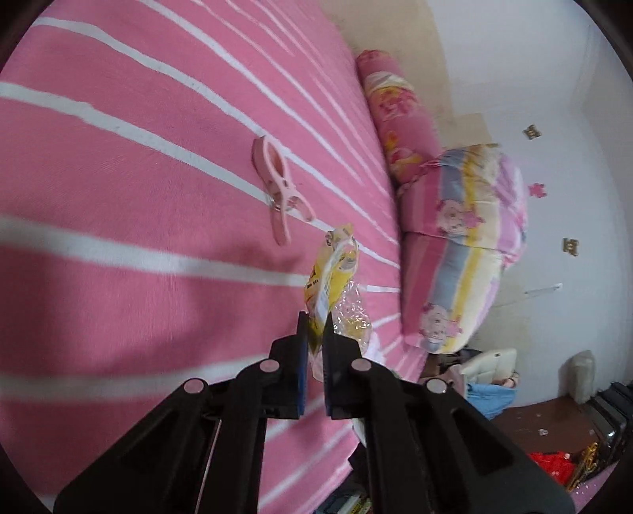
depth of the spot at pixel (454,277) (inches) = 22.1
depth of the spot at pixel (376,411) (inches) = 2.2
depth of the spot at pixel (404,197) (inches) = 27.6
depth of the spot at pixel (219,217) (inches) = 6.0
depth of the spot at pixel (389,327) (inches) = 20.0
